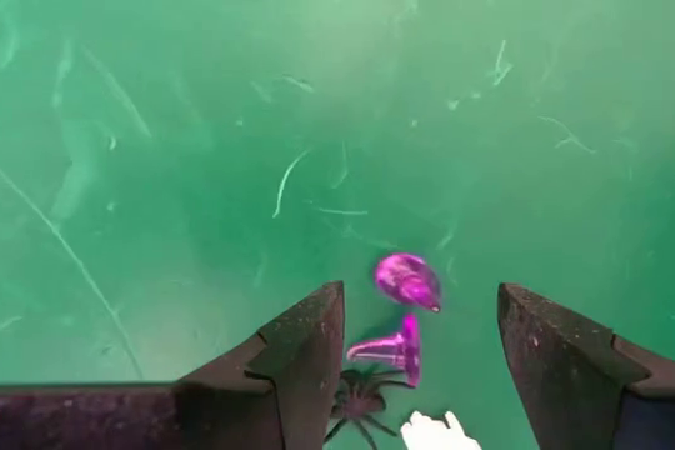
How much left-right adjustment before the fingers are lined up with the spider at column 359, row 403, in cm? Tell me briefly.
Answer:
Maybe 1.9cm left.
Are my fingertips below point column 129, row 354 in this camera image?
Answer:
No.
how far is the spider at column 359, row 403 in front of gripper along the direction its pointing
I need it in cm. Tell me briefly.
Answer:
0.6cm more.
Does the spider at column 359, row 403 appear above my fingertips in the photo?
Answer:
No.
